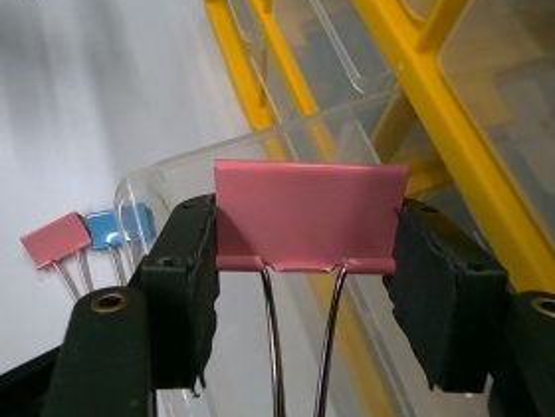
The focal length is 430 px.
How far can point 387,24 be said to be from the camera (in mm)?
133

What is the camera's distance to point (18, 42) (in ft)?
1.252

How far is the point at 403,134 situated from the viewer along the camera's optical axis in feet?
0.529

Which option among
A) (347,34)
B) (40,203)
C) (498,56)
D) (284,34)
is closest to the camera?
(498,56)

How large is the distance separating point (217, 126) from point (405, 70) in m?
0.250

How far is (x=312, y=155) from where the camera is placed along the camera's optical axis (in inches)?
5.71

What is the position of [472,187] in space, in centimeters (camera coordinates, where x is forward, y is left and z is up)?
(11.7, -5.2, 0.6)

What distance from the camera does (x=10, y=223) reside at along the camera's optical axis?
12.51 inches

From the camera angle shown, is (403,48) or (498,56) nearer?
(498,56)

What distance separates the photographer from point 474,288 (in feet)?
0.225

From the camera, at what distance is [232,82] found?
0.372 m

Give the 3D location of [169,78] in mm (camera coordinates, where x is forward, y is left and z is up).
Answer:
(379, 97, 116)

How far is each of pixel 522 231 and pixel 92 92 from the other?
0.359m

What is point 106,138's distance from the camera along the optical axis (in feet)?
1.153

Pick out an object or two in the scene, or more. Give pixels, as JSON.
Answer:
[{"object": "large pink binder clip", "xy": [308, 215]}]

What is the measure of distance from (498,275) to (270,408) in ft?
0.820

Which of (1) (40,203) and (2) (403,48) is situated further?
(1) (40,203)

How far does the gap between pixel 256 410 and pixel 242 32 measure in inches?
9.70
